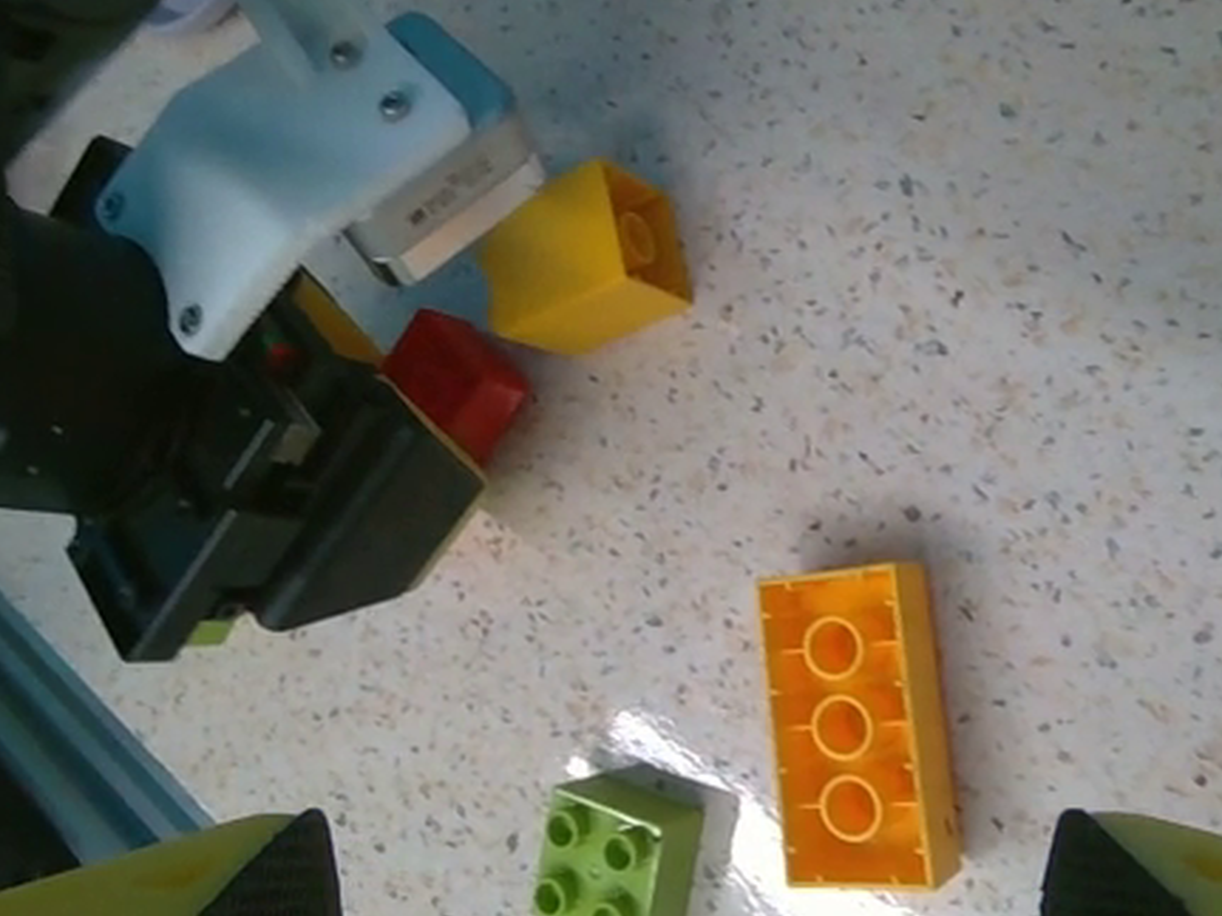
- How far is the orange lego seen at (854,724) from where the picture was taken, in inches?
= 8.9
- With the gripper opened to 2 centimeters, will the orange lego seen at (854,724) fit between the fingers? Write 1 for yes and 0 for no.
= 0
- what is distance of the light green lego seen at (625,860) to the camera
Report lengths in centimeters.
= 25.0
